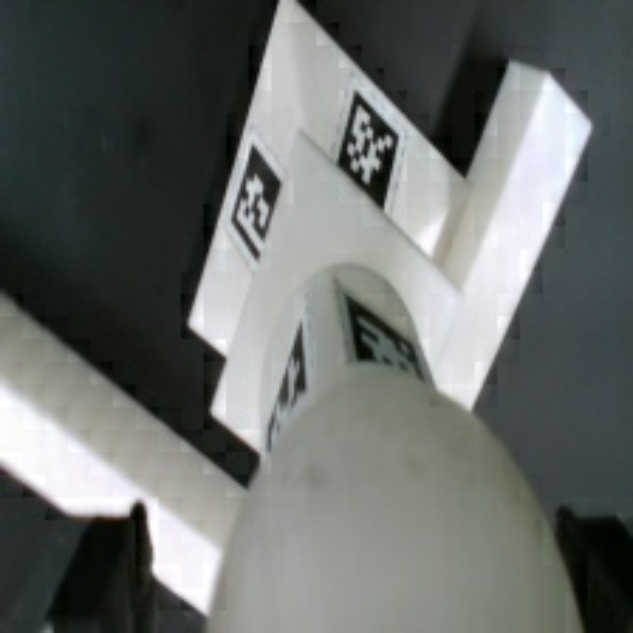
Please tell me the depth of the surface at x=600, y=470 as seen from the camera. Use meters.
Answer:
0.223
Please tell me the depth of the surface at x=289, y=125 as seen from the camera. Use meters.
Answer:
0.162
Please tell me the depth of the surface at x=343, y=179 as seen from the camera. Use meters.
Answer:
0.122
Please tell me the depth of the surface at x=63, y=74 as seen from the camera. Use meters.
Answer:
0.171
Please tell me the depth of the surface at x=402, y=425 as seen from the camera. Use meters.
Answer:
0.063
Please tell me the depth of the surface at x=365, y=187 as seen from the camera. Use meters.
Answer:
0.163
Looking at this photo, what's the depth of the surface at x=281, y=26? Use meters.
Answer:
0.161
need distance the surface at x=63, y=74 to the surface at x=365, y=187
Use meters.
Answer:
0.118
